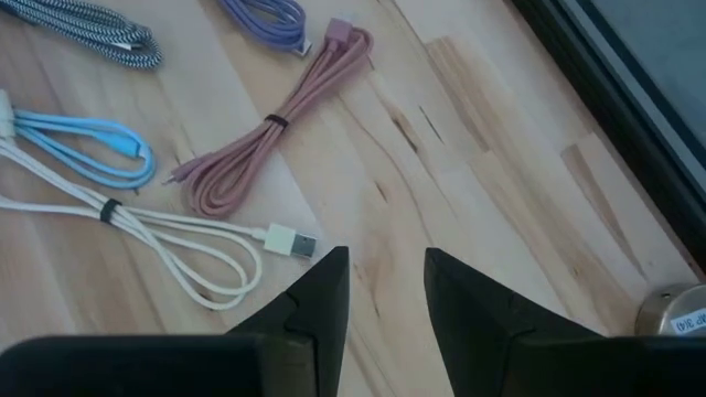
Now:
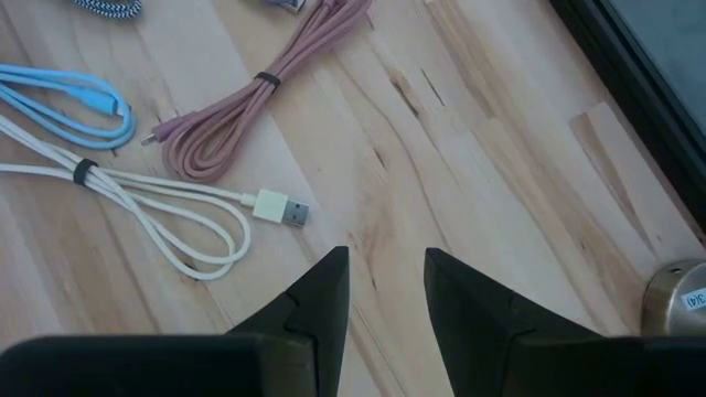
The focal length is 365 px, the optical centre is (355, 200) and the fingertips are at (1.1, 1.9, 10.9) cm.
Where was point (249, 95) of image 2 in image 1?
[260, 136]
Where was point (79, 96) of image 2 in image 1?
[106, 141]
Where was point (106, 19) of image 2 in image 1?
[130, 69]
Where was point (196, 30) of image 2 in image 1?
[211, 76]
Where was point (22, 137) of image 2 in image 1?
[54, 179]
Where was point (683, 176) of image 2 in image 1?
[672, 205]
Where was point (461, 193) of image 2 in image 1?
[458, 223]
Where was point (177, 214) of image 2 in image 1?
[194, 248]
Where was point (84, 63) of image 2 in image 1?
[110, 110]
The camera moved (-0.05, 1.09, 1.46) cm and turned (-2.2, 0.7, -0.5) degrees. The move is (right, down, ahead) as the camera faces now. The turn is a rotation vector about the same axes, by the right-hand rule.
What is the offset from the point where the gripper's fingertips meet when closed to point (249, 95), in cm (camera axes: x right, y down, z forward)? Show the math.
Same point in image 1: (260, 136)
Lens distortion: small
Corrected for the turn = (260, 136) rotated by (2.2, -0.7, 0.5) degrees = (255, 120)
Parallax in y = 120 - 95 = 25 px
Pixels from centre = 120 - 200 = -80 px
Depth = (focal length * move down - pixels from centre * move ahead) / parallax = (365 * 1.09 - (-80) * 1.46) / 25 = (397.85 - (-116.8)) / 25 = 514.65 / 25 = 20.6 cm
Right of the camera = (x - centre x) * depth / focal length = (249 - 355) * 20.6 / 365 = -6.0 cm
Down from the camera = (y - centre y) * depth / focal length = (95 - 200) * 20.6 / 365 = -5.9 cm
Offset = (right, down, depth) - fingertips = (-6.0, -5.9, 20.6) - (1.1, 1.9, 10.9) = (-7.1, -7.8, 9.7) cm
Would closing now pinch that exact spot? no
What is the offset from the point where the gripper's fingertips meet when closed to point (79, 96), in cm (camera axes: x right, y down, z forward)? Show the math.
Same point in image 1: (106, 141)
Lens distortion: small
Corrected for the turn = (106, 141) rotated by (2.2, -0.7, 0.5) degrees = (98, 124)
Parallax in y = 124 - 96 = 28 px
Pixels from centre = 124 - 200 = -76 px
Depth = (focal length * move down - pixels from centre * move ahead) / parallax = (365 * 1.09 - (-76) * 1.46) / 28 = (397.85 - (-110.96)) / 28 = 508.81 / 28 = 18.2 cm
Right of the camera: about -13.9 cm
Down from the camera: about -5.3 cm
Offset = (right, down, depth) - fingertips = (-13.9, -5.3, 18.2) - (1.1, 1.9, 10.9) = (-15.0, -7.2, 7.3) cm
Would closing now pinch that exact spot? no
